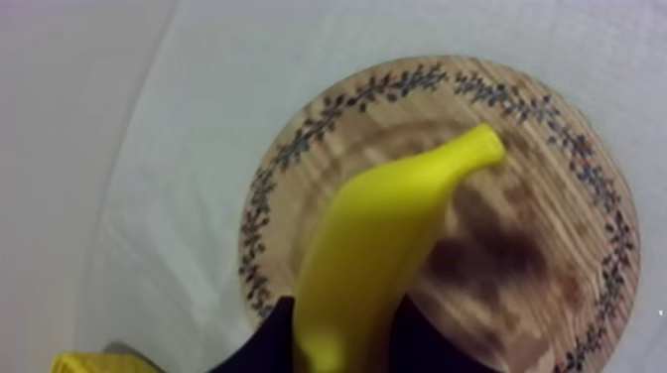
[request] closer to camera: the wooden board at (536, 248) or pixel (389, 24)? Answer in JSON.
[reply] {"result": "wooden board at (536, 248)"}
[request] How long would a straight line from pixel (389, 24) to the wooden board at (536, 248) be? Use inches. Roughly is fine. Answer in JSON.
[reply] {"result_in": 9}
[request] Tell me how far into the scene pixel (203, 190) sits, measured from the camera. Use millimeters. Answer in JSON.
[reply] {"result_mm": 374}
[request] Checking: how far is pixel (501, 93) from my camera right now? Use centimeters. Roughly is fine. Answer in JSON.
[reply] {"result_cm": 27}
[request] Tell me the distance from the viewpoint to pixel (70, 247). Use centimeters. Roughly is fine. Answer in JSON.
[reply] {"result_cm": 38}
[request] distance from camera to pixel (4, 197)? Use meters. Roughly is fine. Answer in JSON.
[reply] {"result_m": 0.28}
